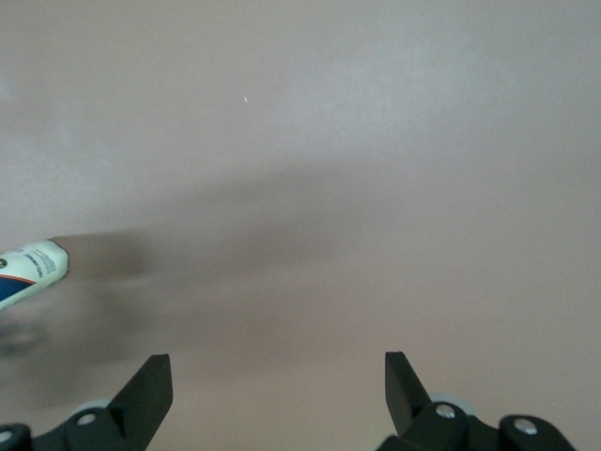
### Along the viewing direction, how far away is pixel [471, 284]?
587mm.

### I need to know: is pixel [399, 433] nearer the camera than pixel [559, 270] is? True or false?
True.

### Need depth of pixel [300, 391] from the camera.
644mm.

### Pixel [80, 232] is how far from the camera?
585mm.

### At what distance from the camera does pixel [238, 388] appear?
646mm.

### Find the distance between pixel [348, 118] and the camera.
532mm.

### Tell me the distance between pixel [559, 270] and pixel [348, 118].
414mm.

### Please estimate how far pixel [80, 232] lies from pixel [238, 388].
377mm.

